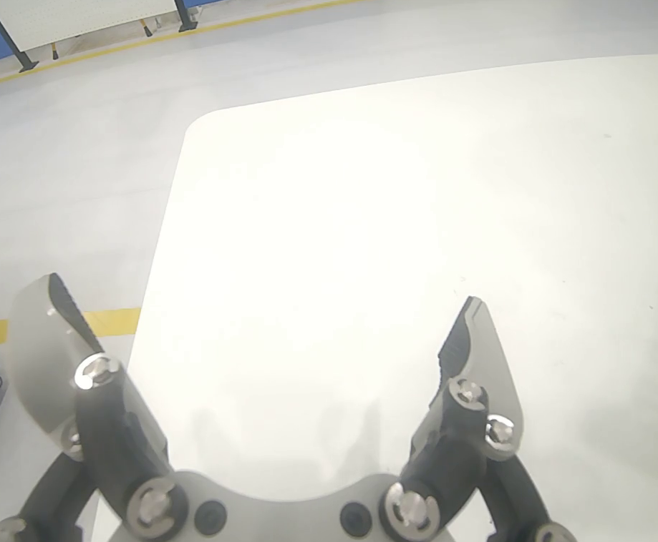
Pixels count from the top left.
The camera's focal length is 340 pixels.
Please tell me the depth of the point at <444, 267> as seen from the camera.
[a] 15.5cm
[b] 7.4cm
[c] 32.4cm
[c] 32.4cm
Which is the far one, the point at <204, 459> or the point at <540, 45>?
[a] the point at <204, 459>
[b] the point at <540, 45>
[b] the point at <540, 45>
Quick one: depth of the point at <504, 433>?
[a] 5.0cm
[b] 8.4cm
[b] 8.4cm
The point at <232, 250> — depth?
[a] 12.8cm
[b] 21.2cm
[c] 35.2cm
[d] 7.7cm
[c] 35.2cm
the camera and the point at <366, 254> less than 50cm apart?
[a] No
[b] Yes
[b] Yes
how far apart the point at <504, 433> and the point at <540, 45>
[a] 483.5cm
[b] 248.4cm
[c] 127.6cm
[b] 248.4cm
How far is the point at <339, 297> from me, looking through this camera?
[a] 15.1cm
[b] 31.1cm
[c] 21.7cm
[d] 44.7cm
[b] 31.1cm
